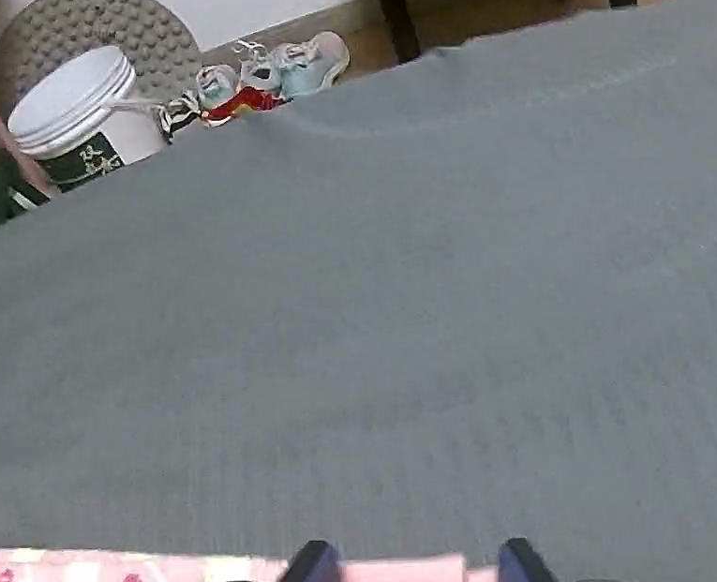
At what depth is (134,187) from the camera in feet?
1.109

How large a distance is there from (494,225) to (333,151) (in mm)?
90

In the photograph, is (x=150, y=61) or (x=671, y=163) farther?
(x=150, y=61)

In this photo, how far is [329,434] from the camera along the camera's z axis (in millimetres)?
207

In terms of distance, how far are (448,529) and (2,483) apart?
0.583 ft

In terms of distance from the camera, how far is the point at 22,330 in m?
0.298

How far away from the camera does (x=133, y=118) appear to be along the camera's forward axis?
1185 mm

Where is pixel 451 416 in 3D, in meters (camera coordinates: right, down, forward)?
(0.027, 0.036, 0.197)

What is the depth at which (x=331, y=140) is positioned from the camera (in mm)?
305

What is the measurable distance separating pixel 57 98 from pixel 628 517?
1.241 meters

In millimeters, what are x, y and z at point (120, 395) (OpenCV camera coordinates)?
(-89, 37, 248)

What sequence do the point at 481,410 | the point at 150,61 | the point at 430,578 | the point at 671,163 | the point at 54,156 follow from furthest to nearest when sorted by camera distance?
the point at 150,61 → the point at 54,156 → the point at 671,163 → the point at 481,410 → the point at 430,578

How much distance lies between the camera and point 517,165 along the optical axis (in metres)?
0.256

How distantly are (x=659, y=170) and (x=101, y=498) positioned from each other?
227mm

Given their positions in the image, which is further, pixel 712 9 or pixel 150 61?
pixel 150 61

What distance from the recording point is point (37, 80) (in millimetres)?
1372

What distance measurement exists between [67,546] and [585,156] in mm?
231

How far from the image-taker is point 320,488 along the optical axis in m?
0.196

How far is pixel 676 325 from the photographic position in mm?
192

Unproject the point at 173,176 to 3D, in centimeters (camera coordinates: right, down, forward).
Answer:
(-9.0, -5.7, 33.1)

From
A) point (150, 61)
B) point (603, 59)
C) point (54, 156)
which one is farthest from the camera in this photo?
point (150, 61)

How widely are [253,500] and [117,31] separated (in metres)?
1.421

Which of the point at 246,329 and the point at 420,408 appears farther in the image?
the point at 246,329
